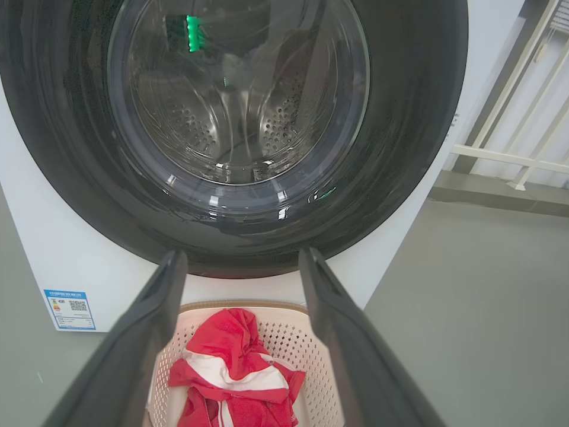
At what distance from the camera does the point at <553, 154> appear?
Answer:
Roughly 1377 millimetres.
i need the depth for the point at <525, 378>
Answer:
Roughly 731 millimetres.
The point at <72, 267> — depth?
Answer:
Roughly 396 millimetres.
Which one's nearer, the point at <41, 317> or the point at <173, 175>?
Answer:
The point at <173, 175>.
